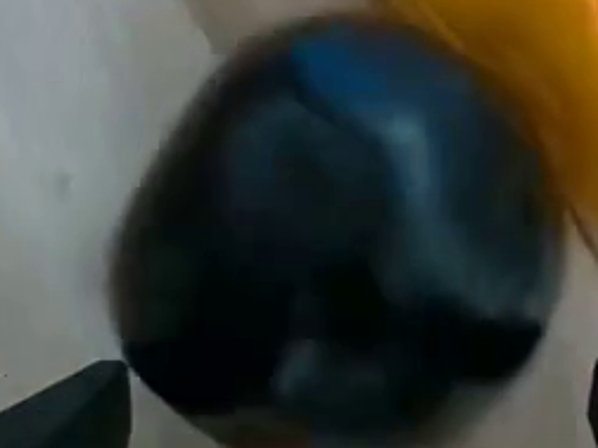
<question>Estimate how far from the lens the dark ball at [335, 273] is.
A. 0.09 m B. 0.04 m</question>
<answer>A</answer>
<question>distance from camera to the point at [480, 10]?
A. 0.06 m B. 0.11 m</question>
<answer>B</answer>
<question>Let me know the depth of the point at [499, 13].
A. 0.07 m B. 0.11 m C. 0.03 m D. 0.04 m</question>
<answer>B</answer>
